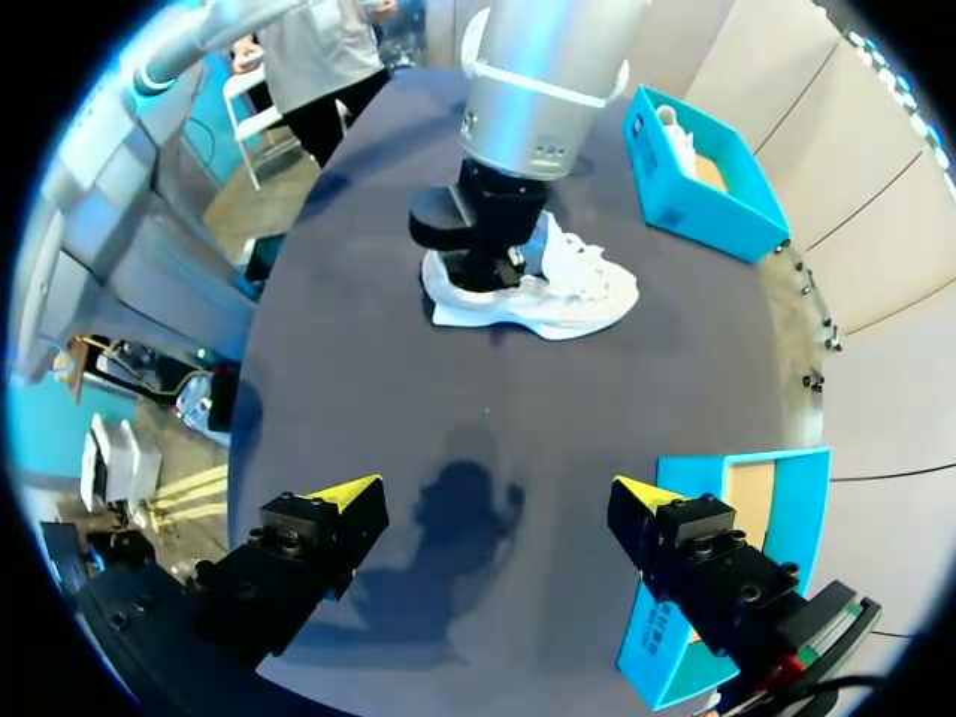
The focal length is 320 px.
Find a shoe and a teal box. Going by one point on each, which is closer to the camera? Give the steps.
Shoe: pixel (583, 295), depth ≈ 35.7 cm
Teal box: pixel (741, 223), depth ≈ 40.5 cm
Compare the depths: 35.7 < 40.5
Closer: shoe
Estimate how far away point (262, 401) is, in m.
0.370
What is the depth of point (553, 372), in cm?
41.4
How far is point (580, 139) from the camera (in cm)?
18.1
